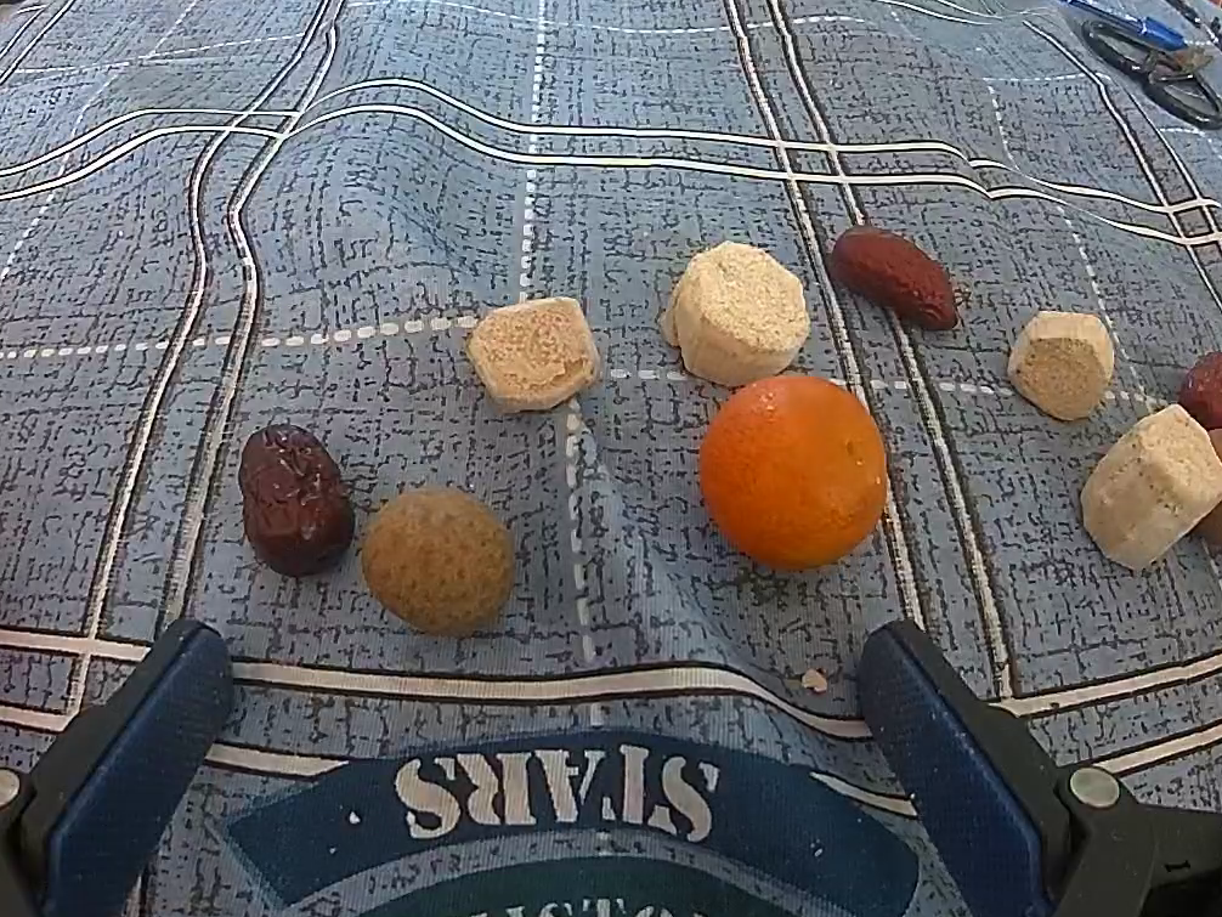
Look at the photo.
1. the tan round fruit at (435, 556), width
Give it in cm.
2.3 centimetres
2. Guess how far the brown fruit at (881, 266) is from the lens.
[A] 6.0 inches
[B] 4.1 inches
[A] 6.0 inches
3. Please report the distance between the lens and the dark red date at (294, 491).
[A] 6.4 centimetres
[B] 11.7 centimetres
[B] 11.7 centimetres
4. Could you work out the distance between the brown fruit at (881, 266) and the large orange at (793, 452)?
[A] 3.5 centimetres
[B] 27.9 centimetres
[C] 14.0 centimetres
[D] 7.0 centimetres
[D] 7.0 centimetres
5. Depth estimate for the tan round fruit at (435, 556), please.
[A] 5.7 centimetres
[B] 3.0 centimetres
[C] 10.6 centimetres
[C] 10.6 centimetres
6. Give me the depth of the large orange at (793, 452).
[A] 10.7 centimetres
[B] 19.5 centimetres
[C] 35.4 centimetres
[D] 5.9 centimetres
[A] 10.7 centimetres
